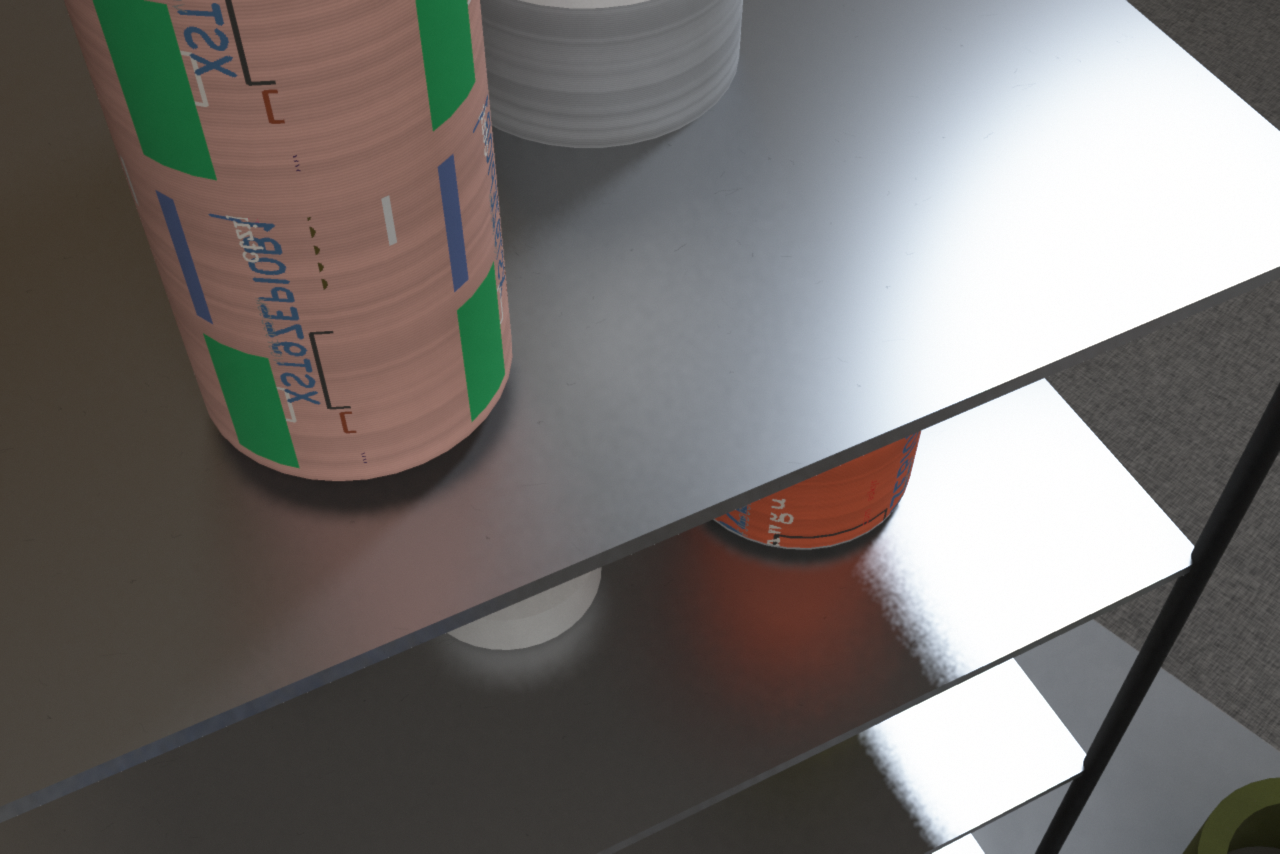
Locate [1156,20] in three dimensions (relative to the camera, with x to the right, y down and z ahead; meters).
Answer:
(0.709, -0.558, 2.074)

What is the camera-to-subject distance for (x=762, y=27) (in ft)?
1.286

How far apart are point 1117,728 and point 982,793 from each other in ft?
0.186

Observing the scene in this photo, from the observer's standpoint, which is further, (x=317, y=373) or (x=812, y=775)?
(x=812, y=775)

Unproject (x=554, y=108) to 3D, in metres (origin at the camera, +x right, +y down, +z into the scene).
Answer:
(-0.020, -0.075, 0.354)

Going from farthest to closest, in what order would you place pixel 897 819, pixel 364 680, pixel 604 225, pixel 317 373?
pixel 897 819 > pixel 364 680 > pixel 604 225 > pixel 317 373

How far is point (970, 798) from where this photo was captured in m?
0.559

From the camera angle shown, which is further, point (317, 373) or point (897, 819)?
point (897, 819)

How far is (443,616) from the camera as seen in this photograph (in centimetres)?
28.1

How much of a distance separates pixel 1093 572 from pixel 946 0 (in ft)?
0.574

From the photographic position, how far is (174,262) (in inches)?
10.12

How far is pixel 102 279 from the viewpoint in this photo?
33.5 cm

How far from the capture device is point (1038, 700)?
1.916 feet

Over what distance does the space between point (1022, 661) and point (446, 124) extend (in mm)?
587

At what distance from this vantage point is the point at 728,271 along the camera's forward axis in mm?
337

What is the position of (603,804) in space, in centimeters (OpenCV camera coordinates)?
(-1.0, 10.2, 40.7)

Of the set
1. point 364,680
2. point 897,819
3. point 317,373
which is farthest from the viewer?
point 897,819

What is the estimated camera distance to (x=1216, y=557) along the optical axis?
1.476 ft

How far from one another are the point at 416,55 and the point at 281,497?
0.106 m

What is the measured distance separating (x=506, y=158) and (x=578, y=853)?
18.1 cm

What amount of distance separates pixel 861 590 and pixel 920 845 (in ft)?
0.479

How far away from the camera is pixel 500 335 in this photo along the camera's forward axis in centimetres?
29.7

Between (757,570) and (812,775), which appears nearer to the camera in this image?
(757,570)
